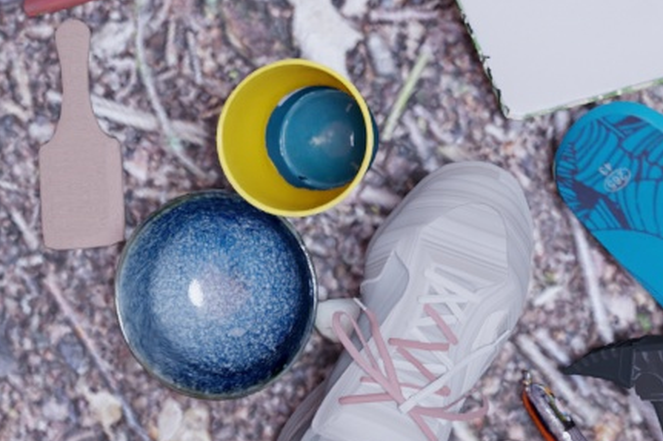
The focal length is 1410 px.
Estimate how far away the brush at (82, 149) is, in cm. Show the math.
Edges: (77, 19), (77, 250)
Real size across the view ~ 13.6 cm
Apparent size = 250 - 19 = 231 px
Distance from the camera = focal length * real size / apparent size = 1410 * 13.6 / 231 = 83.0 cm
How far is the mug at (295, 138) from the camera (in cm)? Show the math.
Edges: (215, 138), (376, 138)
Real size across the view ~ 8.6 cm
Apparent size = 376 - 215 = 161 px
Distance from the camera = focal length * real size / apparent size = 1410 * 8.6 / 161 = 75.3 cm
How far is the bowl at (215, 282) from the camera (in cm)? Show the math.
Edges: (215, 190), (215, 400)
Real size across the view ~ 11.8 cm
Apparent size = 400 - 190 = 210 px
Distance from the camera = focal length * real size / apparent size = 1410 * 11.8 / 210 = 79.2 cm
